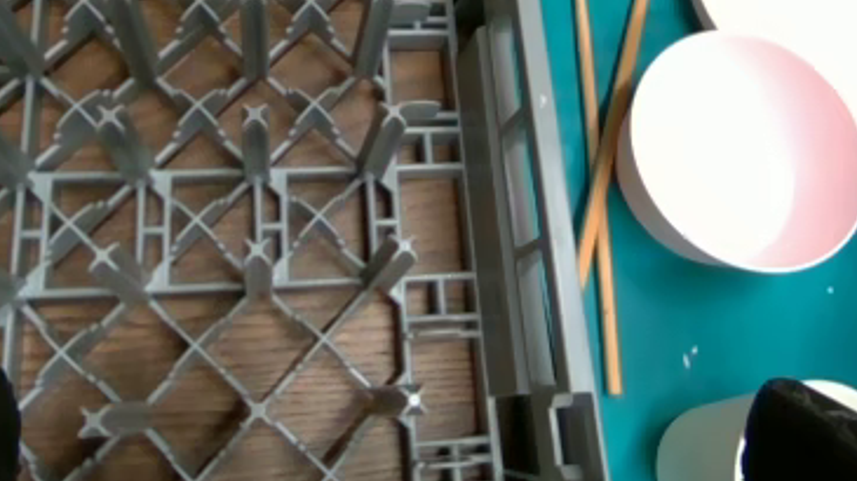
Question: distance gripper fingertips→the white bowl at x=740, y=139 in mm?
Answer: roughly 351 mm

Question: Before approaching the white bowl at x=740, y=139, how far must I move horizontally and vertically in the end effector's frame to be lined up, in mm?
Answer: right: 183 mm, down: 101 mm

